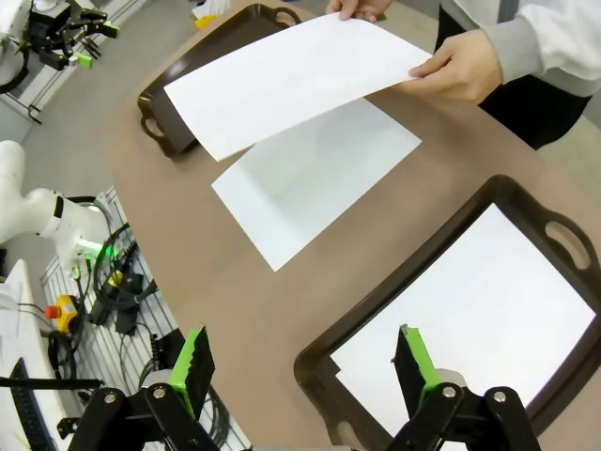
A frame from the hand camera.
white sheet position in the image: x=488, y=320
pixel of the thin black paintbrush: not in the image
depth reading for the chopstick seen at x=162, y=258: not visible
